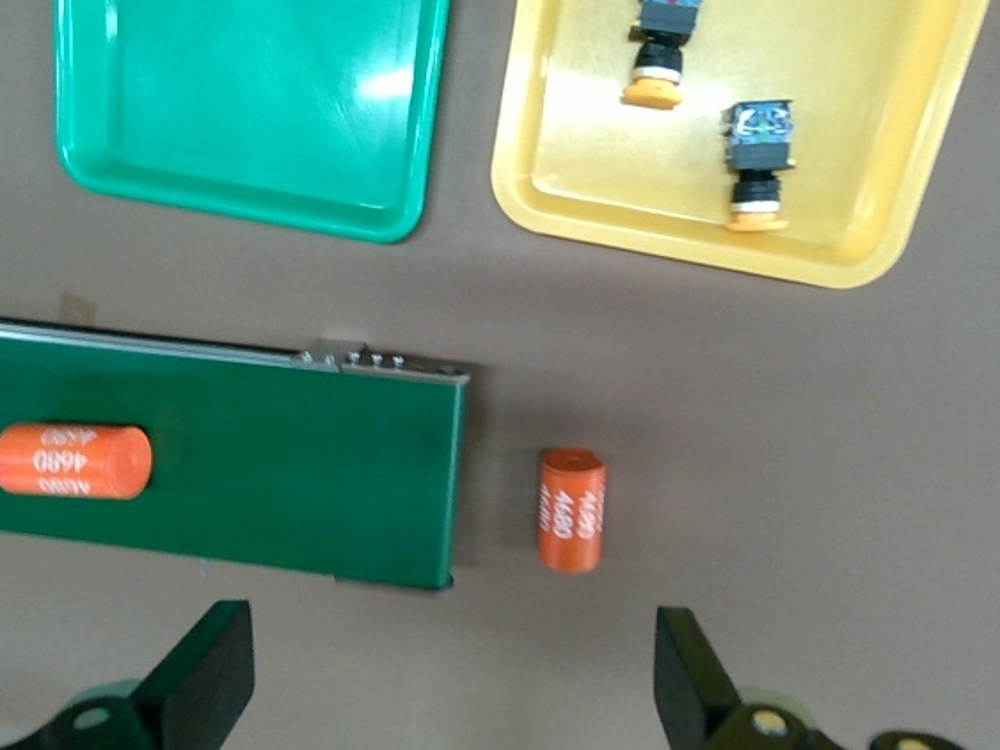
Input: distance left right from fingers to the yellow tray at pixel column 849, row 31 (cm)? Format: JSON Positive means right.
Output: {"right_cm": 22.7}
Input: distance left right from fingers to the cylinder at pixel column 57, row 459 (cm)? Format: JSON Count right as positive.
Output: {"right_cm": -27.3}
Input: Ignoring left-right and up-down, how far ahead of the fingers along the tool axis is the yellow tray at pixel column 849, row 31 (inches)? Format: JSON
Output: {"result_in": 11.2}
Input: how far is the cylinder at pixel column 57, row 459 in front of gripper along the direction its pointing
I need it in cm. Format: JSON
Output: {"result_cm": 27.3}
